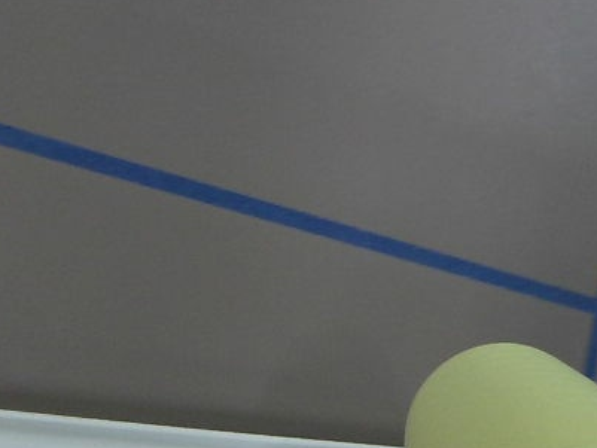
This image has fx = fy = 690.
<question>I want to know how far the spot at x=477, y=149 is from the camera.
(a) 69.9 cm (b) 40.6 cm</question>
<answer>(b)</answer>
<question>Compare the spot at x=469, y=426 with the spot at x=174, y=213: which one is closer to the camera?
(a) the spot at x=469, y=426 (b) the spot at x=174, y=213</question>
<answer>(a)</answer>
<question>depth of the spot at x=66, y=139
(a) 35.2 cm (b) 158.3 cm (c) 74.6 cm (d) 16.6 cm</question>
<answer>(a)</answer>
